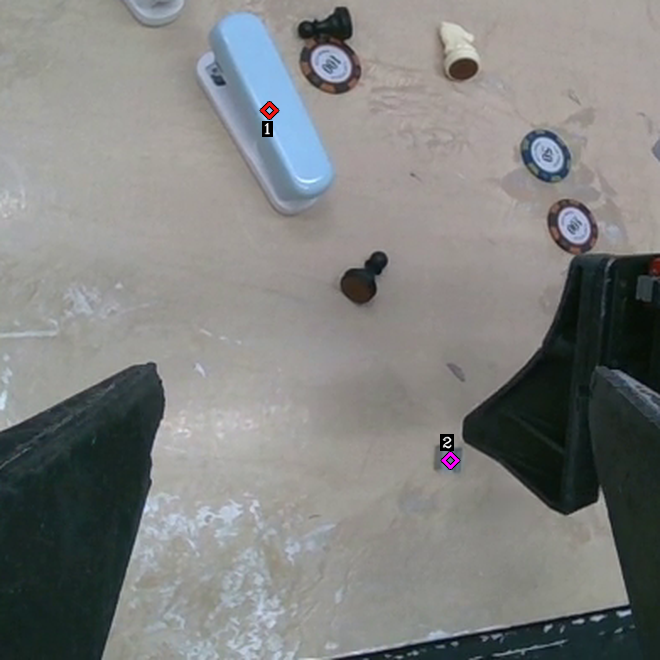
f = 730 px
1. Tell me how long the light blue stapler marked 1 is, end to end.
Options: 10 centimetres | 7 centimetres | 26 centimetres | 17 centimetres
10 centimetres
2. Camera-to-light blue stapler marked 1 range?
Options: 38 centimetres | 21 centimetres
38 centimetres
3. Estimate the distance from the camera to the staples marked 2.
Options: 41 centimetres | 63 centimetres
41 centimetres
